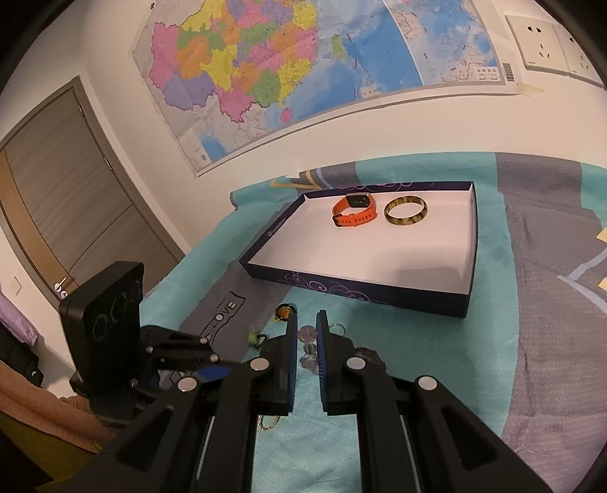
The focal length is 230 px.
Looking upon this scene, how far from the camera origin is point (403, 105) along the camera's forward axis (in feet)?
0.93

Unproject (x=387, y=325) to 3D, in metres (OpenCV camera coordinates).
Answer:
(0.074, 0.056, 0.195)

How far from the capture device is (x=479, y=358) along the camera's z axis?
129 millimetres

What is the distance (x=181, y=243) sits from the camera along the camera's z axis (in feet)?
4.64

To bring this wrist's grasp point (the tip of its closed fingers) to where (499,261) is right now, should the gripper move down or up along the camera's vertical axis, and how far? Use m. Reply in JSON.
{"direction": "up", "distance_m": 0.038}

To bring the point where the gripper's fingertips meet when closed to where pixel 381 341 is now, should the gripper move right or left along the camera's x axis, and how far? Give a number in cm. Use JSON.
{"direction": "right", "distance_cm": 6.5}

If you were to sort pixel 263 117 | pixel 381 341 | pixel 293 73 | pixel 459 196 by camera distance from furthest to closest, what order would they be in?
1. pixel 263 117
2. pixel 293 73
3. pixel 459 196
4. pixel 381 341

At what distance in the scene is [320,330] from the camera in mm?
104

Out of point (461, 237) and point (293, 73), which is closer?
point (461, 237)

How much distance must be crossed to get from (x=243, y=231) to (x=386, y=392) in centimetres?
48.5

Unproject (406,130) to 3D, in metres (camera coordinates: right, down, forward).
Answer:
(0.167, -0.218, 0.312)

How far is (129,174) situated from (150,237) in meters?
0.45

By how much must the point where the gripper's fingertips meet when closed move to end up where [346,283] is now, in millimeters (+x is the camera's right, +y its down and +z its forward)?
(38, -17, 90)

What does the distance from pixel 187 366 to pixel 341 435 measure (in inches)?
5.60

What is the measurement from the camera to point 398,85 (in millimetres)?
260

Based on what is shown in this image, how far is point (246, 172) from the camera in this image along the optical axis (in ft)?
2.00

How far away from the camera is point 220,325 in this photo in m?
0.30

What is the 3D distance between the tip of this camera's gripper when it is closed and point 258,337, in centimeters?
14.2

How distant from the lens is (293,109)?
0.39 metres

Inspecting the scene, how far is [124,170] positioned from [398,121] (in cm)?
153.4

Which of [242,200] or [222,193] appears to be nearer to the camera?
[242,200]

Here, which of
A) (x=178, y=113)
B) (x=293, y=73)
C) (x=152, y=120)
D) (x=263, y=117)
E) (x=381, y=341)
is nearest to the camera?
(x=381, y=341)

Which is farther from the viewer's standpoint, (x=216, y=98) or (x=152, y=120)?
(x=152, y=120)

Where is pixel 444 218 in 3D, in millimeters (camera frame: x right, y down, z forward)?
(177, -56, 254)

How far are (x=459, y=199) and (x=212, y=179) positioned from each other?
74.3cm

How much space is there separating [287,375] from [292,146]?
490 millimetres

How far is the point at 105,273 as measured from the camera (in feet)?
0.41
